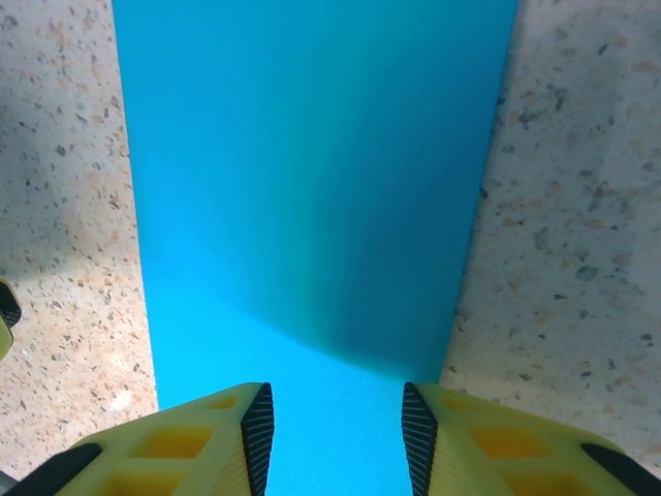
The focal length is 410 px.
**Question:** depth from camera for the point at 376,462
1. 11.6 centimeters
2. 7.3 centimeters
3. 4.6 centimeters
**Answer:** 1. 11.6 centimeters

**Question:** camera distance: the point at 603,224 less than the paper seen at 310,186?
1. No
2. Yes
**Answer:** 2. Yes

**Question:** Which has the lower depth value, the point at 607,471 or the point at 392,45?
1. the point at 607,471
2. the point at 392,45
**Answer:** 1. the point at 607,471

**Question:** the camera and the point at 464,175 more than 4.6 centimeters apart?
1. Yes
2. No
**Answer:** 1. Yes

